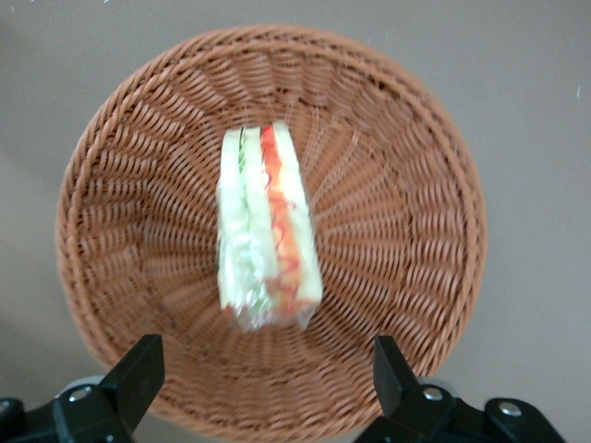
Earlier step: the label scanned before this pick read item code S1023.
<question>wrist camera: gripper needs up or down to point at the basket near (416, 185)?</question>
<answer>up</answer>
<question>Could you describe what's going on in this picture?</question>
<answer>A round woven basket sits on a plain grey surface, seen from above, with a wrapped white-bread sandwich lying inside it. Two black gripper fingers reach in from the bottom corners of the view.</answer>
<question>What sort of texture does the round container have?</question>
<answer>A woven, wicker-like texture</answer>
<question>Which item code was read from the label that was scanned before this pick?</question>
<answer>The item code was S1023.</answer>
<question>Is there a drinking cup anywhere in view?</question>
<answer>No, there is no cup in view.</answer>
